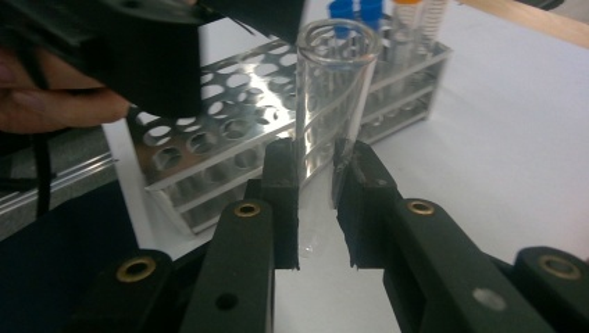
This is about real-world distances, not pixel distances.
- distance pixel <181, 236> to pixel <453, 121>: 26.4 cm
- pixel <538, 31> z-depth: 40.3 cm
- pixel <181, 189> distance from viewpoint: 20.9 cm
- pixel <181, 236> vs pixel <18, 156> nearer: Pixel <181, 236>
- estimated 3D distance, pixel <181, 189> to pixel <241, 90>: 8.3 cm
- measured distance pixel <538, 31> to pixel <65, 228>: 61.0 cm
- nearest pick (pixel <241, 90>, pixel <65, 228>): Pixel <241, 90>
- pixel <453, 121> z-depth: 28.6 cm
